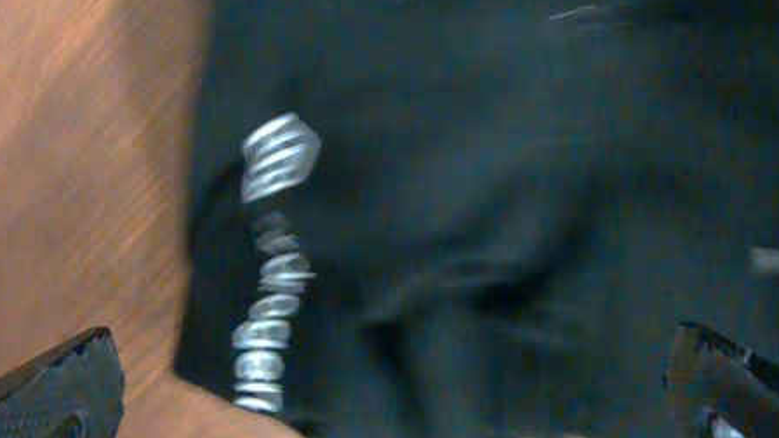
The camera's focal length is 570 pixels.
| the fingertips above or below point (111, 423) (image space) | Above |
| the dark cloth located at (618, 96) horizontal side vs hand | Right |
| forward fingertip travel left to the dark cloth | 10.6 centimetres |
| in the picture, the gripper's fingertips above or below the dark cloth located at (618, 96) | Below |
